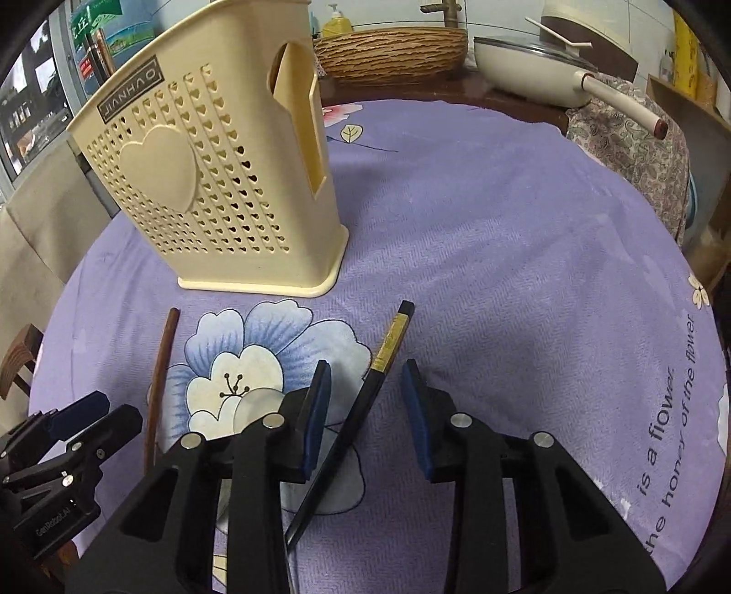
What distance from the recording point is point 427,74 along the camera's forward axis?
1.517 ft

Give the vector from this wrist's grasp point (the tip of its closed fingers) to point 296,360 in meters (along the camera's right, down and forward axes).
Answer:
(-0.036, -0.003, 0.010)

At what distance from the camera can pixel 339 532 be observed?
8.6 centimetres

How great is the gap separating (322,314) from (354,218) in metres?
0.08

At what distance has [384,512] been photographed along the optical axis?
3.51 inches

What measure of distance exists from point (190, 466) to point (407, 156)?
11.04 inches

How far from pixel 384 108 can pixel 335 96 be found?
20.5 centimetres

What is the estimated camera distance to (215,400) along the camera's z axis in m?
0.13

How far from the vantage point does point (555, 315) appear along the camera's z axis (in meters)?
0.12

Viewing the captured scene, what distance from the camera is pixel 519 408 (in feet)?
0.34

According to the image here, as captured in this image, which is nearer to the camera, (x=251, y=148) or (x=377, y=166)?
(x=251, y=148)

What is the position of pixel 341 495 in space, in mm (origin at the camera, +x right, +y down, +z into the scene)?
(-10, 85, 97)

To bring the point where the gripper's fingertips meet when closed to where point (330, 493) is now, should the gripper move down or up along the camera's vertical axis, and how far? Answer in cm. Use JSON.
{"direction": "down", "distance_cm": 4.8}

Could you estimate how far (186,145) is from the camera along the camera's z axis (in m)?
0.09

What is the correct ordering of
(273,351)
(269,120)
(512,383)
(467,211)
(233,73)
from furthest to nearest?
(467,211) > (273,351) > (512,383) > (269,120) > (233,73)

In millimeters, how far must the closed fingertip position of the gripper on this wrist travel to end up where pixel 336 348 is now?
21

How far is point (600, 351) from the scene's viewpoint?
0.11m

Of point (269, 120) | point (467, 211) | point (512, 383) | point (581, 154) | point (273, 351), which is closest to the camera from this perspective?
point (269, 120)

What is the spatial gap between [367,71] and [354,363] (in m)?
0.61

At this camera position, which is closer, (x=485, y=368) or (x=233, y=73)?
(x=233, y=73)

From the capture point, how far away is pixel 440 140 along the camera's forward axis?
0.870ft

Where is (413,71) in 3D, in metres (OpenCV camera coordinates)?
(0.102, -0.474, 0.451)

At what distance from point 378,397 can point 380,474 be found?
0.118ft

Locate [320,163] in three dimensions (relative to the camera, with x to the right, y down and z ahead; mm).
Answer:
(-24, -70, 137)

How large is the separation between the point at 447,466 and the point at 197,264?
17.9 cm

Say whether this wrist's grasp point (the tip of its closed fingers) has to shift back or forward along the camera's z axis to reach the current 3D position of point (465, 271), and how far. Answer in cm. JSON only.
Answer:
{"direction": "forward", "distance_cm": 2.4}

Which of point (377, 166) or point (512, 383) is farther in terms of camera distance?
point (377, 166)
